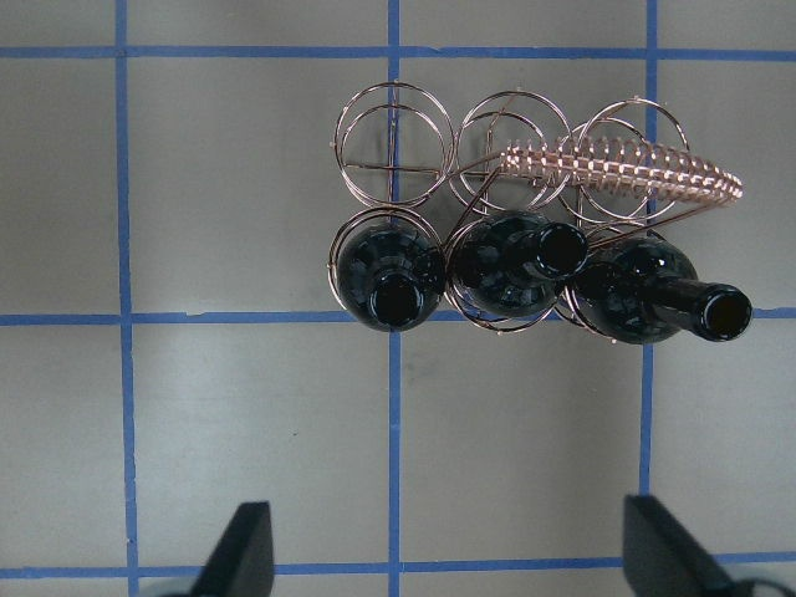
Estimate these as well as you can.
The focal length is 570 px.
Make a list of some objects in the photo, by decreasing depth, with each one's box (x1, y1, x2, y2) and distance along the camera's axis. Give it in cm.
- dark glass bottle: [568, 238, 752, 345]; 35.4 cm
- dark glass bottle: [449, 211, 587, 317]; 33.5 cm
- dark glass bottle: [337, 220, 445, 331]; 27.0 cm

